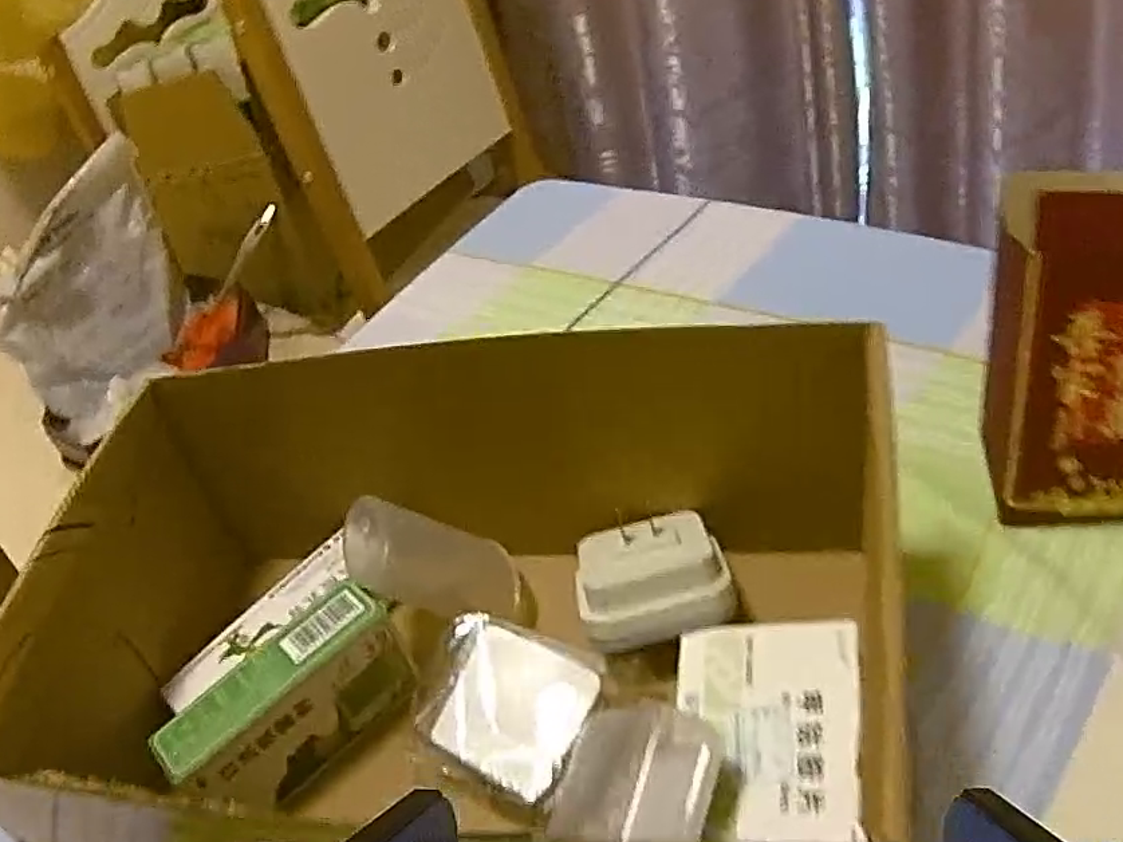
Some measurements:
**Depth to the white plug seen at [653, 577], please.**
15.5 in

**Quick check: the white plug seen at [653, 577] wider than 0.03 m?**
yes

